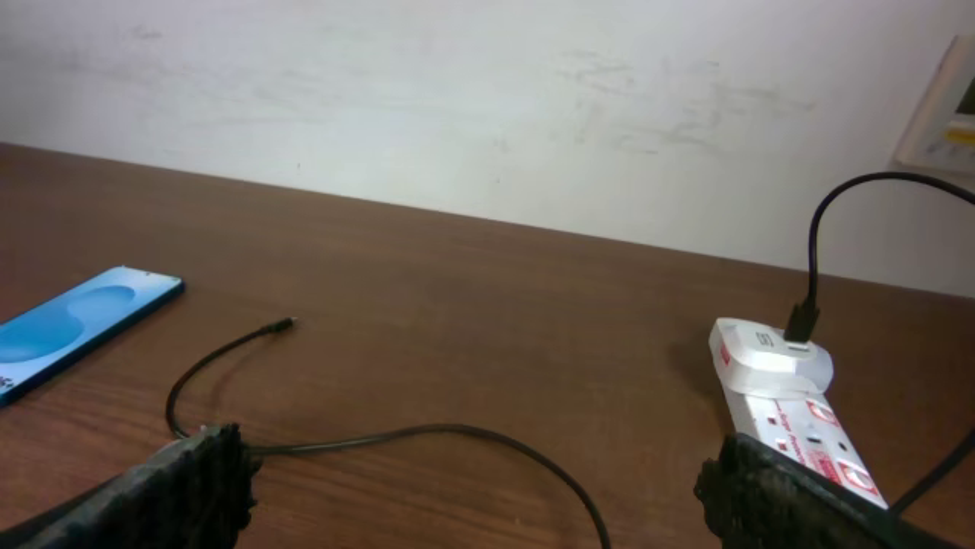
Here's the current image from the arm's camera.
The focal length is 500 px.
- From this vantage point, how far off is the socket at pixel x=792, y=403? [cm]
- approx. 33.3 centimeters
- From this vantage point, how far off is the phone at pixel x=76, y=324? [cm]
- approx. 36.7 centimeters
- The socket at pixel x=792, y=403, relative to the gripper: left side or right side?
- right
- How far must I translate sideways so my jaws align with the phone at pixel x=76, y=324? [cm]
- left by 30.6 centimeters
